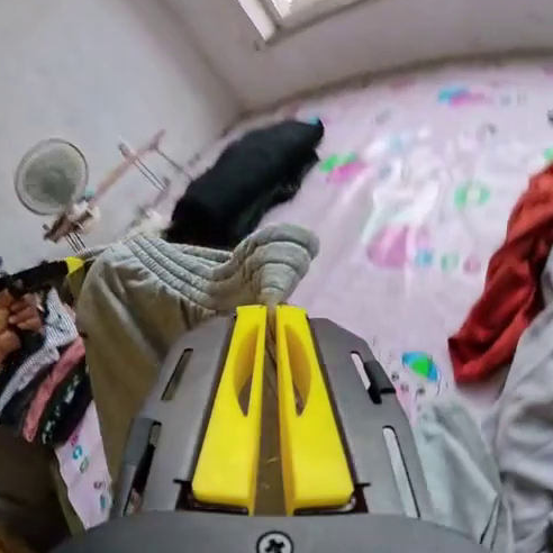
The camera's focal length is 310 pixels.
**The surface at 550,266 — depth in cm?**
35.0 centimeters

**The surface at 380,455 — depth in cm?**
6.3 centimeters

**The surface at 32,383 — depth in cm?**
63.1 centimeters

**The surface at 162,551 — depth in cm?**
3.8 centimeters

**The surface at 372,532 — depth in cm?**
4.2 centimeters

**The surface at 220,453 — depth in cm?**
6.3 centimeters

**What's the z-distance of the surface at 329,497 from the camera in cm?**
5.5 centimeters

**Calculate the distance from the surface at 550,266 to the surface at 32,383. [cm]**
108.9 centimeters

